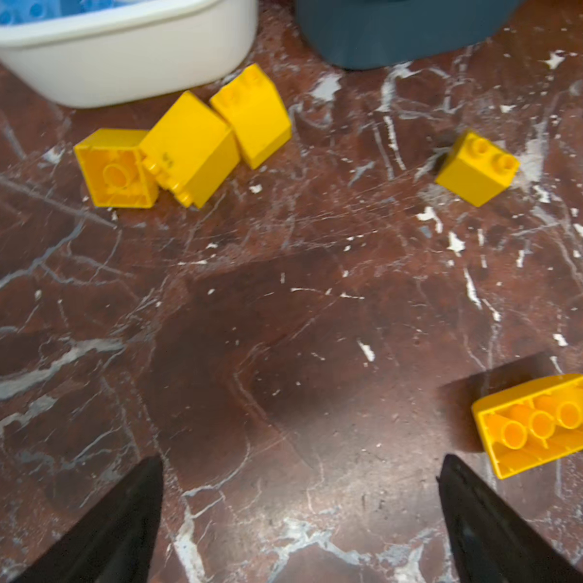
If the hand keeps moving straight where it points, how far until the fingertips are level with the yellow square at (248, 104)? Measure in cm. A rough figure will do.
14 cm
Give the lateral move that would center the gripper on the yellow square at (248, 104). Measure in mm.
left: 27 mm
